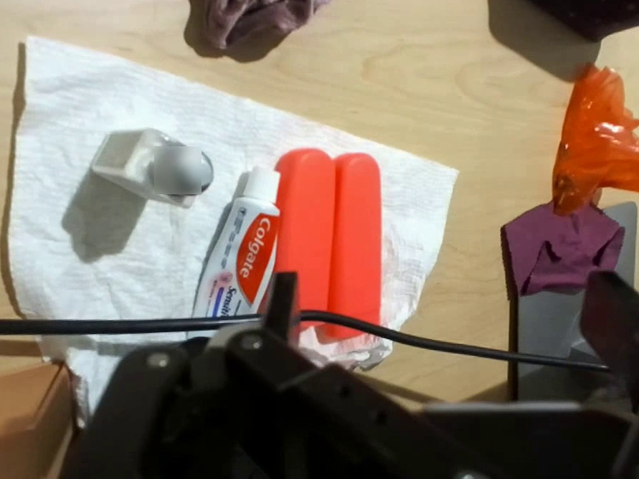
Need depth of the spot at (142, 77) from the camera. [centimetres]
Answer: 25.8 centimetres.
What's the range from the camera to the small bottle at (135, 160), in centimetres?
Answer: 21.2 centimetres.
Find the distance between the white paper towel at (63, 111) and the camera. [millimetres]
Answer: 239 millimetres.
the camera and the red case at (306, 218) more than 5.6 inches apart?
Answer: Yes.
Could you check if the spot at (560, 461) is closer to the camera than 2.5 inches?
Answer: No.
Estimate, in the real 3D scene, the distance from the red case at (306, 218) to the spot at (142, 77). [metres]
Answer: 0.113 metres.
